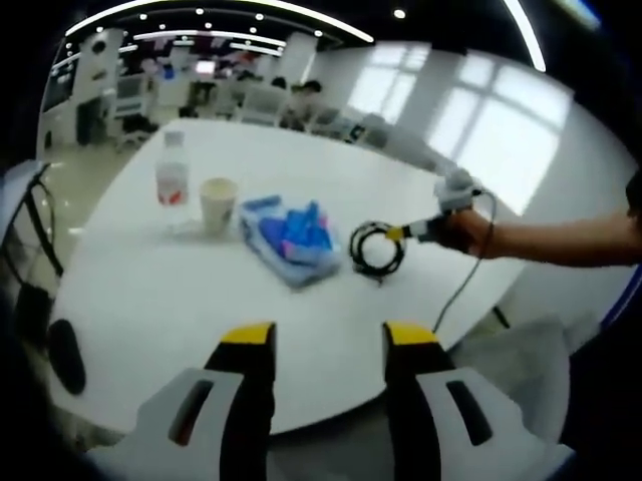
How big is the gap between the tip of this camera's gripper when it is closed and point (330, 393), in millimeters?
159

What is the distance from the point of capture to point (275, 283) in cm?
30.9

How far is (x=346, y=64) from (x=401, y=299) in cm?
568.8

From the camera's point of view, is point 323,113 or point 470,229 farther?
point 323,113

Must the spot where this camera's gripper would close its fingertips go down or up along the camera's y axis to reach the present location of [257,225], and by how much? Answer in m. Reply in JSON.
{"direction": "up", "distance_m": 0.069}

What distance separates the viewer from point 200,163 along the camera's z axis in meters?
0.493

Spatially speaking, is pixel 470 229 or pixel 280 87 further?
pixel 280 87

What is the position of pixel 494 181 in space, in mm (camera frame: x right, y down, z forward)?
(1896, -620, 1842)

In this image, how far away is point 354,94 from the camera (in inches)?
153.36

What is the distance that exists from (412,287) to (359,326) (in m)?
0.174

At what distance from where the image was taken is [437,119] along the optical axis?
7.892 ft

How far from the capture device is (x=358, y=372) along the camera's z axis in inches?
9.36

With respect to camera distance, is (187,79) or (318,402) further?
(187,79)

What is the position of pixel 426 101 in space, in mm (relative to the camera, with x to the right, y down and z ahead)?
(1489, -2034, 2509)

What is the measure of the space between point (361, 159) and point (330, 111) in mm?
1863

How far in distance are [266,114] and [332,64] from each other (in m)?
4.241

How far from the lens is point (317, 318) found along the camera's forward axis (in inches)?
11.30

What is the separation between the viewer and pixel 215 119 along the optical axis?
7.606 ft

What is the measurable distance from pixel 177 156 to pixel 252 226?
182mm

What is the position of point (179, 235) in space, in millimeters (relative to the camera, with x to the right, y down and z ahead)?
(-254, 0, 298)

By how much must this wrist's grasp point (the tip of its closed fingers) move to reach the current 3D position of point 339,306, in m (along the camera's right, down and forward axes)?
(0.020, 0.057, 0.192)

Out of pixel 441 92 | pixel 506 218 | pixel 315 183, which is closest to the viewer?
pixel 315 183

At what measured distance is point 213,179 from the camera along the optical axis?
316 millimetres

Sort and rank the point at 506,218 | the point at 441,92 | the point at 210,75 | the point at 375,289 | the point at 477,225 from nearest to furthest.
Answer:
the point at 477,225, the point at 375,289, the point at 506,218, the point at 210,75, the point at 441,92

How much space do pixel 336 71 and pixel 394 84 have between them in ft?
7.551

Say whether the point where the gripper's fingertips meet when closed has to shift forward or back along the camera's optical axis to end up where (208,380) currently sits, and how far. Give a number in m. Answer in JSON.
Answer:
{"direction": "back", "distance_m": 0.070}

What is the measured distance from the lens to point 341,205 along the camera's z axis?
0.573 metres
